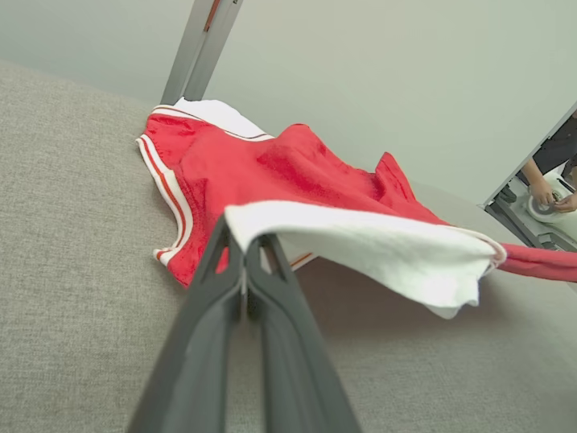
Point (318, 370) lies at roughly 6.6 cm from the camera.
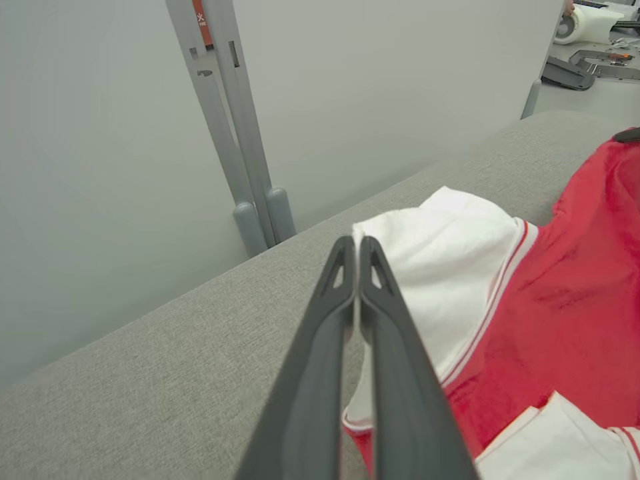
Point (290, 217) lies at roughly 69.1 cm from the camera.
